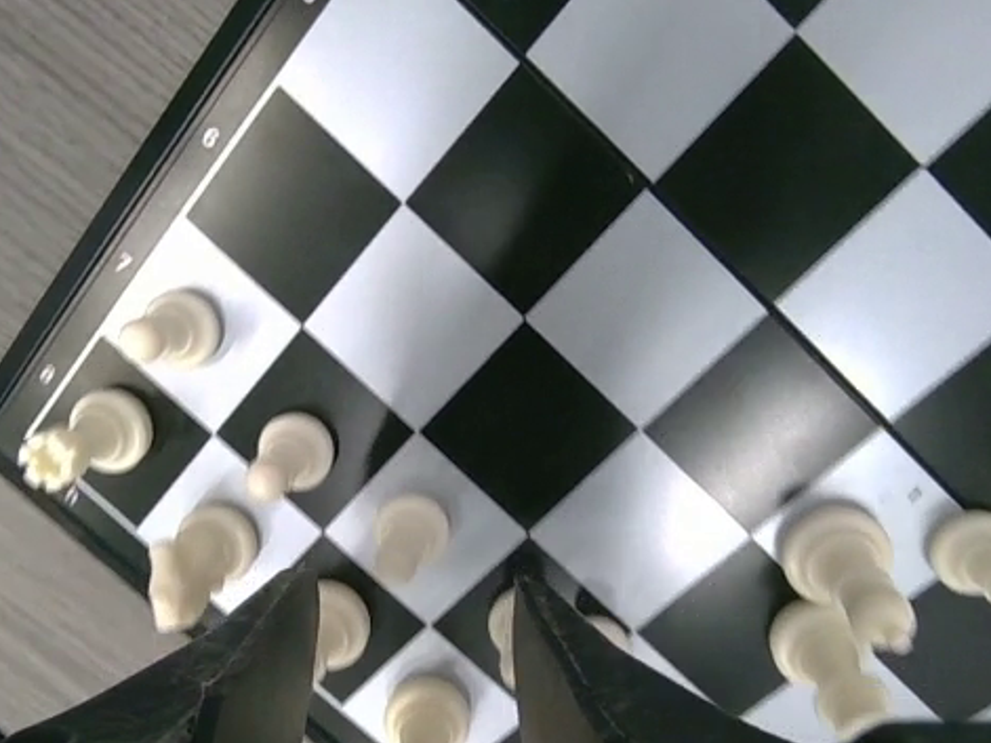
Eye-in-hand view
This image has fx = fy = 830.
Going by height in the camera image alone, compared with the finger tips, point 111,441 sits higher.
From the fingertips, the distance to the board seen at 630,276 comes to 0.071 m.
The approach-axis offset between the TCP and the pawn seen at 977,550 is 0.007 m.
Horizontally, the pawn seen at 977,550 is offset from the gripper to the right.
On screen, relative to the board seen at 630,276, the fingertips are lower.
